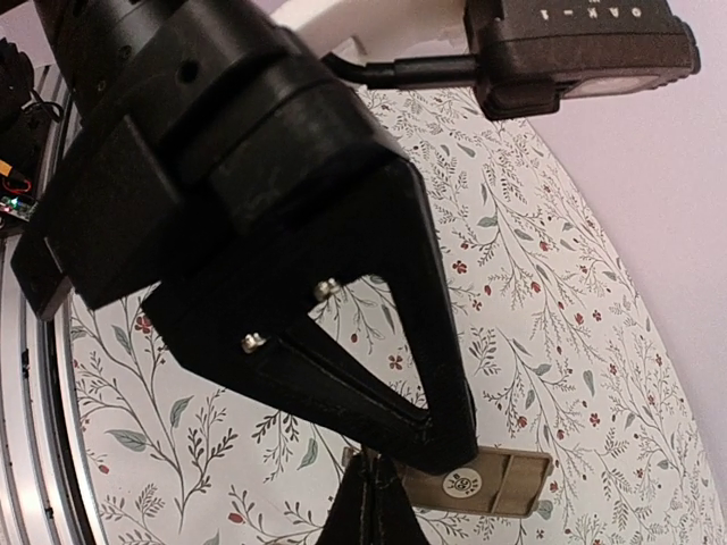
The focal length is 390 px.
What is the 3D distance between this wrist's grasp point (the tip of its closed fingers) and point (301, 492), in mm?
201

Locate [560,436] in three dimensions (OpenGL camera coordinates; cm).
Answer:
(20.0, -17.1, -33.8)

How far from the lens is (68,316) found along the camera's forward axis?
0.841 ft

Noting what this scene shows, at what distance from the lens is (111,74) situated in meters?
0.062

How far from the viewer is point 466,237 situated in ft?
1.420

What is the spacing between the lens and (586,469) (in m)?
0.325

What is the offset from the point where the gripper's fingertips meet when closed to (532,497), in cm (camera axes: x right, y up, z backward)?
(4.8, -1.5, -0.1)

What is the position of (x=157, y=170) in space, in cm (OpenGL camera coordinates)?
(-2.5, 1.2, -4.1)

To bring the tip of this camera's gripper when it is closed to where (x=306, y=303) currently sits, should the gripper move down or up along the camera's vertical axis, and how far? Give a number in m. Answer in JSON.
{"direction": "up", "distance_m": 0.046}

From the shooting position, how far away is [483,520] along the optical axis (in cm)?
27.5

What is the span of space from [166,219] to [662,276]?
0.640 m

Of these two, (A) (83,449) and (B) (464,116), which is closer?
(A) (83,449)

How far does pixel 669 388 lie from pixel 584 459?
23.1cm

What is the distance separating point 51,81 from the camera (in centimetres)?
37.2

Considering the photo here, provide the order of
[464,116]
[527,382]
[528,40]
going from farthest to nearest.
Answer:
[464,116], [527,382], [528,40]

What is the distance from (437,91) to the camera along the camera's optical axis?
0.595 meters

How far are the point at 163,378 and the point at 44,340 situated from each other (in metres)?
0.114

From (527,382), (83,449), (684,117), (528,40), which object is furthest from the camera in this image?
(684,117)

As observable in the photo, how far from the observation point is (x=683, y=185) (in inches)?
16.40

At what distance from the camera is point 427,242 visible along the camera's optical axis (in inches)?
2.60

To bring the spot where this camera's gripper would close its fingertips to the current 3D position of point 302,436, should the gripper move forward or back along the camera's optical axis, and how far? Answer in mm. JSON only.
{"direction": "forward", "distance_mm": 182}

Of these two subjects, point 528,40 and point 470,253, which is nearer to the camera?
point 528,40

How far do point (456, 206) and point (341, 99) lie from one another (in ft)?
1.409

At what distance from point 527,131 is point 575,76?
0.653 metres

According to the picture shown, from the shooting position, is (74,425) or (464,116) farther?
(464,116)

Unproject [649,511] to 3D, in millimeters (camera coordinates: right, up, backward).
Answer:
(342, -291, -315)

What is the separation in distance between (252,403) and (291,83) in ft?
0.906
